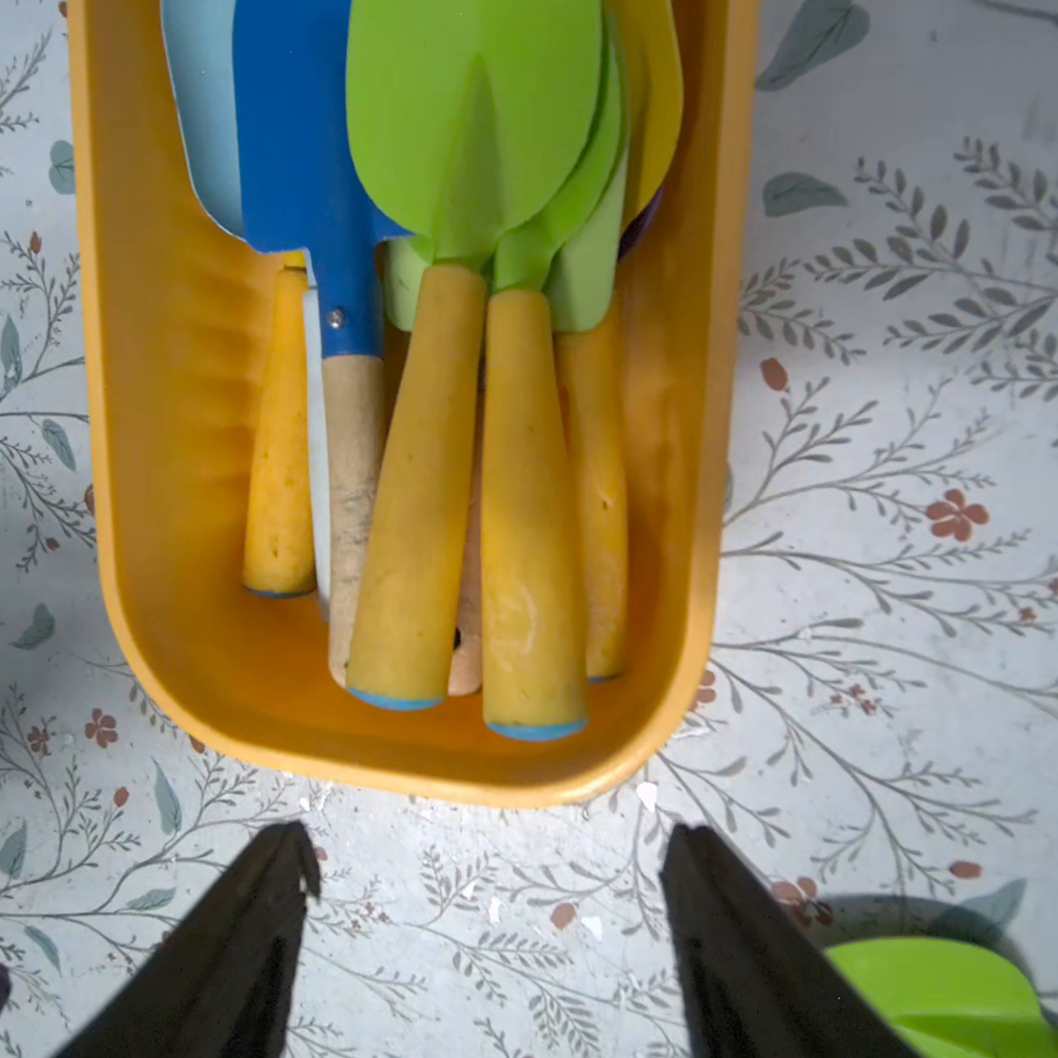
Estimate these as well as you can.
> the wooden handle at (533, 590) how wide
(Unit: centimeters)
The wooden handle at (533, 590): about 2.2 cm.
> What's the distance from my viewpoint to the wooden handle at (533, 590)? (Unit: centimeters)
That's 14.3 cm.
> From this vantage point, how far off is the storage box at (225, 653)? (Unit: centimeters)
The storage box at (225, 653) sits about 19.4 cm away.
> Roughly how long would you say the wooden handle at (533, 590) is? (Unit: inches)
It's 4.1 in long.
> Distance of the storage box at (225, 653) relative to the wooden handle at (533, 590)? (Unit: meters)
It's about 0.110 m.
